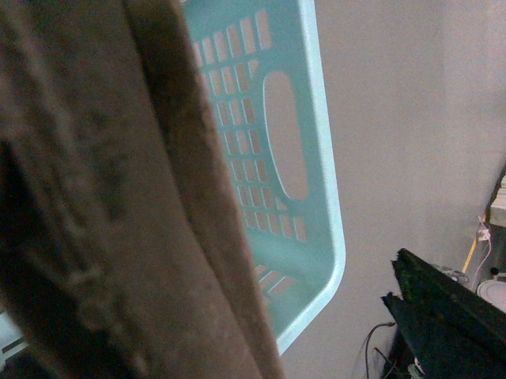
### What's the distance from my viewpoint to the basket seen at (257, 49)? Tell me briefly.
The camera is 9.3 in from the basket seen at (257, 49).

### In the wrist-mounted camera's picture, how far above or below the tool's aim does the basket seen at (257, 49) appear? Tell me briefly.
Target offset 1.7 in up.

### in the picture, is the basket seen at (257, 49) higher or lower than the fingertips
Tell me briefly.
The basket seen at (257, 49) is higher in the picture.

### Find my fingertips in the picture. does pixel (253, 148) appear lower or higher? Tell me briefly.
Pixel (253, 148) is higher in the picture.

